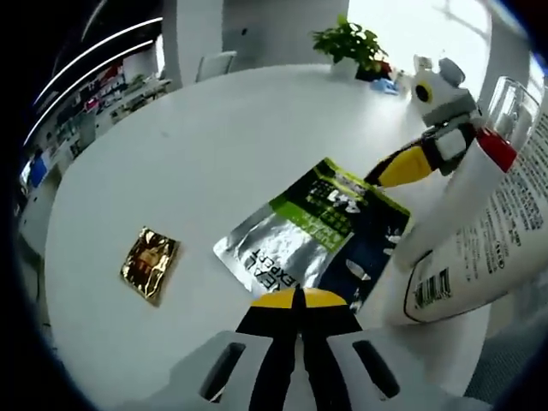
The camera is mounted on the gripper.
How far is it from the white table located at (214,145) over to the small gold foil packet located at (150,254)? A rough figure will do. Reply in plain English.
About 176 mm, straight-line.
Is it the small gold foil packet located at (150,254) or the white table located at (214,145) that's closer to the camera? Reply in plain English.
The small gold foil packet, I think.
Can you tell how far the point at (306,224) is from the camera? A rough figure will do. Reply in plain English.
The camera is 157 mm from the point at (306,224).
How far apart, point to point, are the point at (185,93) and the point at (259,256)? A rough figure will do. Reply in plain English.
It's about 737 mm.
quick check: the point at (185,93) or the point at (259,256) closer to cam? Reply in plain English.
It's the point at (259,256).
